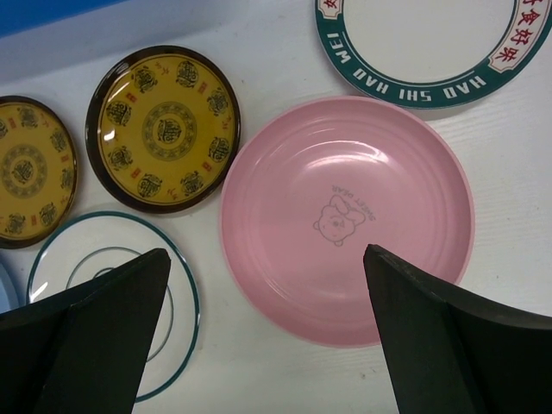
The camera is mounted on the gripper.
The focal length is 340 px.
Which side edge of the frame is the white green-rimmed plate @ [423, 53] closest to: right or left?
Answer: Right
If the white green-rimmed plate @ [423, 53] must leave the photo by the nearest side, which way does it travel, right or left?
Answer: Right
